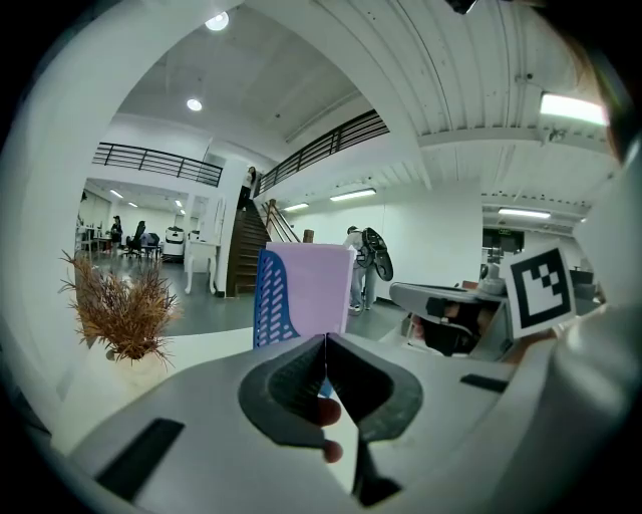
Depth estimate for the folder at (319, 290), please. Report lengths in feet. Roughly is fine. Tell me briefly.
Roughly 1ft.
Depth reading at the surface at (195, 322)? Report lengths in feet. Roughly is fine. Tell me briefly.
About 4ft from the camera.
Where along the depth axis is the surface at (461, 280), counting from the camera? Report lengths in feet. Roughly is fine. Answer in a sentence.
It's 7ft away.
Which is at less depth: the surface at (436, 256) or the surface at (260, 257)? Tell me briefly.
Looks like the surface at (260, 257).
